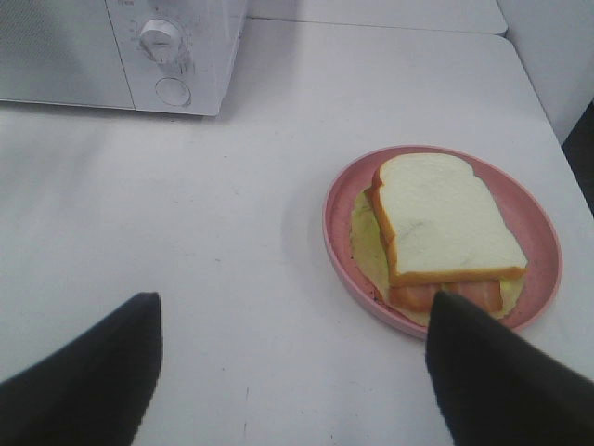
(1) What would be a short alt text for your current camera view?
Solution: Sandwich on a pink plate on a white table
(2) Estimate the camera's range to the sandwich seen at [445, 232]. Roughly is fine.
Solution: about 0.38 m
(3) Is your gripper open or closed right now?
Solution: Open
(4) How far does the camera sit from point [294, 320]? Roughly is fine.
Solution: about 0.38 m
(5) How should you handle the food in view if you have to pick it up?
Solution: Grip gently, keeping the layers together
